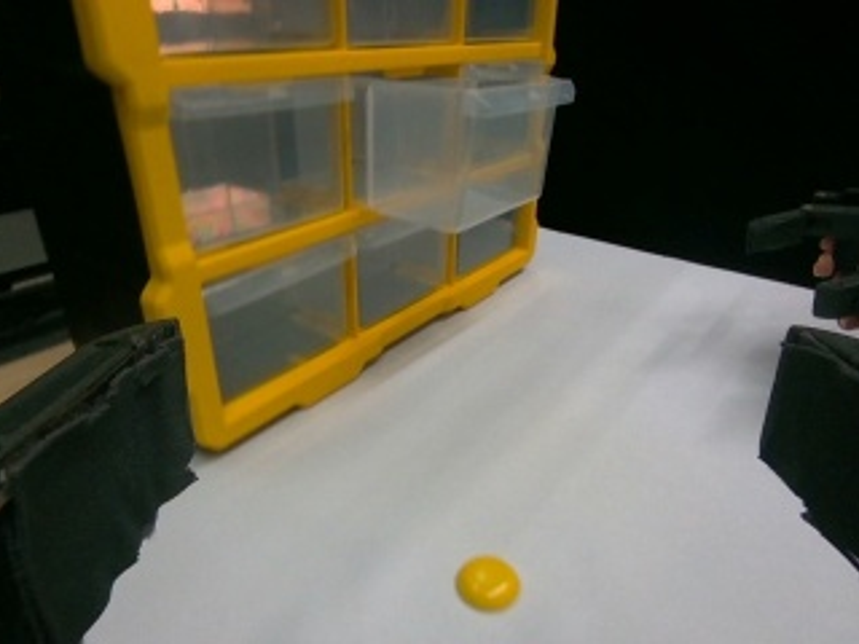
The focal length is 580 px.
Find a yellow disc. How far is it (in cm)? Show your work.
Pixel: (487, 575)
Edges: (457, 583), (519, 583)
Size in pixels = 519 - 457 = 62 px
True size ~ 2.9 cm
Distance from the camera = focal length * true size / size in pixels = 580 * 2.9 / 62 = 27.1 cm
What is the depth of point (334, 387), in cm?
40.7
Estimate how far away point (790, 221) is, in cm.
41.0
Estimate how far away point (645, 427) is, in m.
0.379
